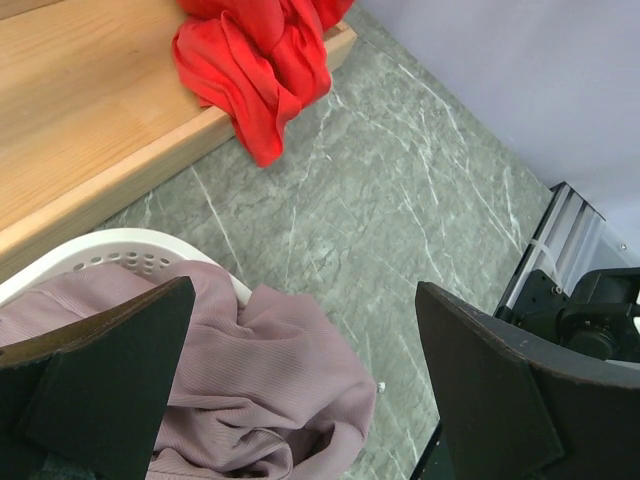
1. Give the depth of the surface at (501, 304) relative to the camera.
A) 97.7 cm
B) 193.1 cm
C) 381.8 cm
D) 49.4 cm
D
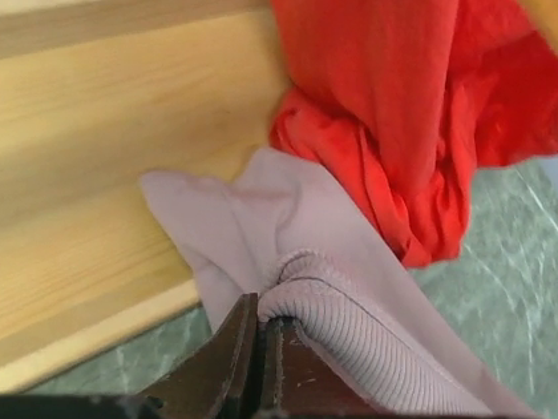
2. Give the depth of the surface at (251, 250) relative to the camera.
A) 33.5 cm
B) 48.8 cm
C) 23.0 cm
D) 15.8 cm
A
